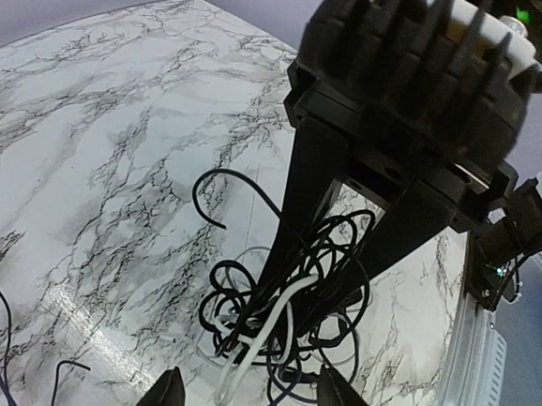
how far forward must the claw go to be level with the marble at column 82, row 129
23.6 centimeters
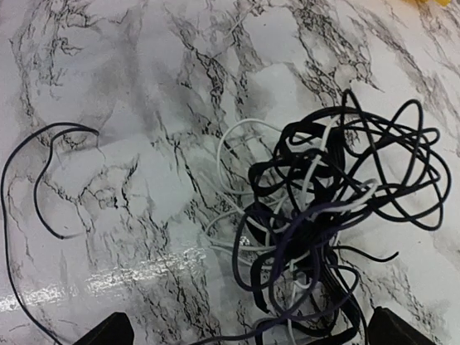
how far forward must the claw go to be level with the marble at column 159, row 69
12.8 centimeters
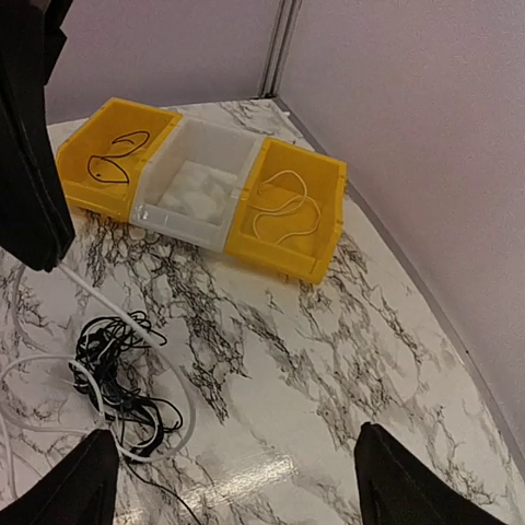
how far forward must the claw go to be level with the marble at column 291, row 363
24.5 centimeters
